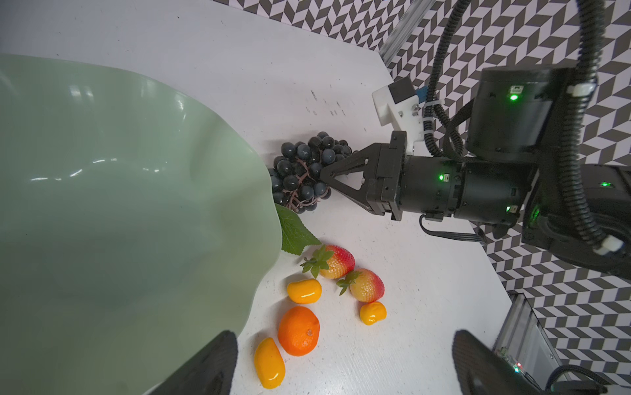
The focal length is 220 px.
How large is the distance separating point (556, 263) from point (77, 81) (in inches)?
30.96

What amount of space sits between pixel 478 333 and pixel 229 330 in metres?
0.460

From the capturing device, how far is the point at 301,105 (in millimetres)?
359

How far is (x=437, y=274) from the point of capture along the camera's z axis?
0.393 meters

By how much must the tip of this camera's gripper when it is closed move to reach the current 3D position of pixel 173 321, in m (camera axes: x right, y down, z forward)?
(-0.116, 0.028, 0.067)

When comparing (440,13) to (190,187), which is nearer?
(190,187)

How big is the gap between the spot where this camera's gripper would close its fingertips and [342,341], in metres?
0.187

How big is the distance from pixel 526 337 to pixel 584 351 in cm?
15.4

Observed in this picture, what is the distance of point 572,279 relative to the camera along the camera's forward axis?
47.8 centimetres

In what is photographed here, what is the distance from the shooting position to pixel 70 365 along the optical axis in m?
0.126

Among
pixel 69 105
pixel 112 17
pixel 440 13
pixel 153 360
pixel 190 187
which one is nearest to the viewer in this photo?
pixel 153 360

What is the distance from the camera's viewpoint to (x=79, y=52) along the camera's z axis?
21.3cm

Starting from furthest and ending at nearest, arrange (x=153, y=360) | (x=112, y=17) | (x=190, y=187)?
(x=112, y=17), (x=190, y=187), (x=153, y=360)

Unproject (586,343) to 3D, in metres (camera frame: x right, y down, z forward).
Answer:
(0.561, 0.276, 0.479)

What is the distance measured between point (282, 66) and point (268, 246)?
1.026 feet

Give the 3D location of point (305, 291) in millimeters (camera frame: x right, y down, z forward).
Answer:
(-26, 82, 231)

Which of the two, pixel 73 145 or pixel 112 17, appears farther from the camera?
pixel 112 17

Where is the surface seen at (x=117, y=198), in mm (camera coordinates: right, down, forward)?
(-177, -8, 183)

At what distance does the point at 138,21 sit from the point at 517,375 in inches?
16.63

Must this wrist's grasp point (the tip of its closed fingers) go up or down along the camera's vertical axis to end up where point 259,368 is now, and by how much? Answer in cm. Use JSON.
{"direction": "down", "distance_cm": 8.0}

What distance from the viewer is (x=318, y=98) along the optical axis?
0.392 metres

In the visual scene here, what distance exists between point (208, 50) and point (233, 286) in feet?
0.984

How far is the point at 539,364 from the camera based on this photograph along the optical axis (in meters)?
0.452

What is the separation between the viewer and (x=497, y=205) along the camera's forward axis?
0.195 metres

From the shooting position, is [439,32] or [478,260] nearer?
[478,260]

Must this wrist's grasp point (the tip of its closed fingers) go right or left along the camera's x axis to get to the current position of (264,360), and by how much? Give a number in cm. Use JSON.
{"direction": "left", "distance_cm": 5.8}

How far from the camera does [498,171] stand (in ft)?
0.633
